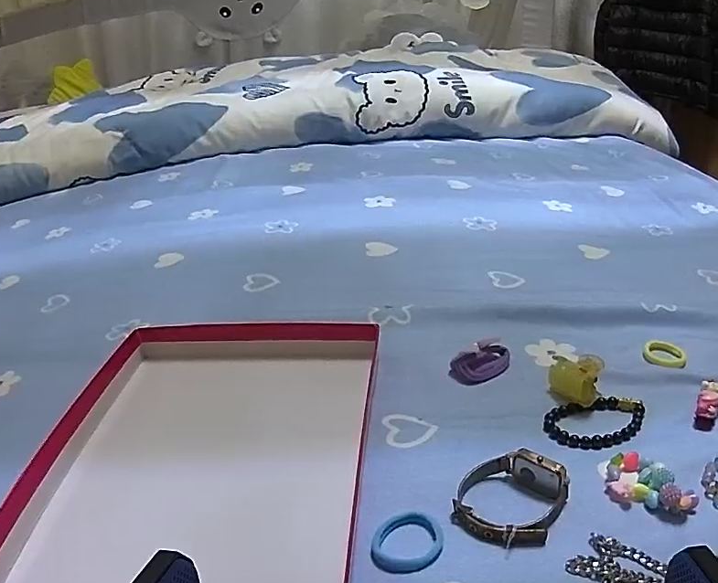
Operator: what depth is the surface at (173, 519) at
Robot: 0.299 m.
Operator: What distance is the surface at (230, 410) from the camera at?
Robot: 0.392 m.
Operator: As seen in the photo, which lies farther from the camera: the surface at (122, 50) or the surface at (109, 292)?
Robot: The surface at (122, 50).
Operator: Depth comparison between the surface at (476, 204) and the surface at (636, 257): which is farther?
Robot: The surface at (476, 204).
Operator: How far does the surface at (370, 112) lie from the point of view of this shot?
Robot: 1.109 m.
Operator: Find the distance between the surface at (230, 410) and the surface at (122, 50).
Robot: 1.625 m.
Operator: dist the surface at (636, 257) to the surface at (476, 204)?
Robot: 0.237 m.
